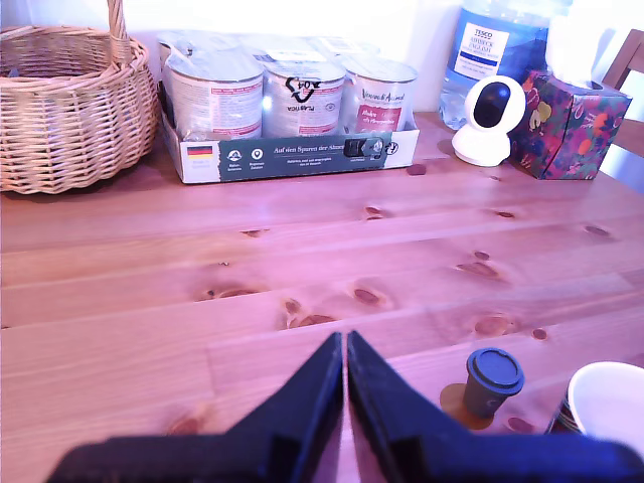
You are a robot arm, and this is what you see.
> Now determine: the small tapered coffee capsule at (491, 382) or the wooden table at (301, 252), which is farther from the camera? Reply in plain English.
Checking the small tapered coffee capsule at (491, 382) against the wooden table at (301, 252), the farther from the camera turns out to be the wooden table.
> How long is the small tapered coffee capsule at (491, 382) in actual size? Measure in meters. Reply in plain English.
The length of the small tapered coffee capsule at (491, 382) is about 0.048 m.
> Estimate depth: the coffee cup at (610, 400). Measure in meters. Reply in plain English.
The depth of the coffee cup at (610, 400) is 0.278 m.
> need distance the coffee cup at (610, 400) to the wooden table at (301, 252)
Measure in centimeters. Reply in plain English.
Measured in 3D, the distance from the coffee cup at (610, 400) to the wooden table at (301, 252) is 27.1 cm.
